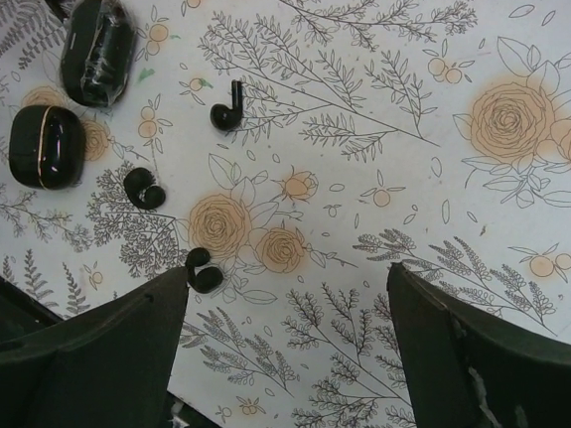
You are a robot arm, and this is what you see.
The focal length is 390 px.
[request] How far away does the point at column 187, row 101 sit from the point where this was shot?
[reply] Roughly 24.4 cm.
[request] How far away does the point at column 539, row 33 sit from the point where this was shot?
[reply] Roughly 20.2 cm.
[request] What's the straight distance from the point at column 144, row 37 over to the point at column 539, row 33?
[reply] Roughly 22.8 cm.
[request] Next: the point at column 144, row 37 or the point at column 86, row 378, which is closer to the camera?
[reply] The point at column 86, row 378.
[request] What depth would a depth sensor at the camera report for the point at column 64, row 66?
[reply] Roughly 23.6 cm.
